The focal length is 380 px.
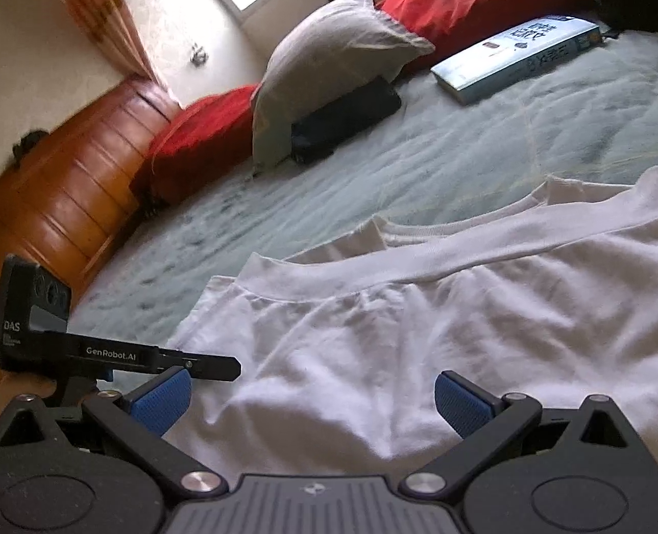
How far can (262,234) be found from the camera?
52.5 cm

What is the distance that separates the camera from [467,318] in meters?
0.205

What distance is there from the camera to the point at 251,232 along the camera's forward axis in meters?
0.556

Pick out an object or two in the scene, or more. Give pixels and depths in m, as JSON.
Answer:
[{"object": "grey pillow", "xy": [333, 55], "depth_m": 0.662}]

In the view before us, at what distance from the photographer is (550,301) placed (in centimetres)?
18.0

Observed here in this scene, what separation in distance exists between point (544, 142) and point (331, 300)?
0.240 m

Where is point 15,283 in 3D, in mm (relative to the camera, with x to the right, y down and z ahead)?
(-227, 9, 208)

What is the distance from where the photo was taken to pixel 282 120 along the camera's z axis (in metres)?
0.735

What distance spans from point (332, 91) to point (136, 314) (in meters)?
0.542

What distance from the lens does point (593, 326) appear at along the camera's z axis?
0.156 meters

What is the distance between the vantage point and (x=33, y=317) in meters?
0.214

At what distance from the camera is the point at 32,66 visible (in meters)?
1.149

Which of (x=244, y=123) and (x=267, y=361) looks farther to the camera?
(x=244, y=123)

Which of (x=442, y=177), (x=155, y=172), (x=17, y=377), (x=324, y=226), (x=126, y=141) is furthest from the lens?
(x=126, y=141)

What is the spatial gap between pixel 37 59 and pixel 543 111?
6.337ft

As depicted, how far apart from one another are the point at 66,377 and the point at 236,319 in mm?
168

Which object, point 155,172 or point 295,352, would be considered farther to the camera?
point 155,172

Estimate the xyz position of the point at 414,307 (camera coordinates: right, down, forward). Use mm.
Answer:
(55, 26, 241)
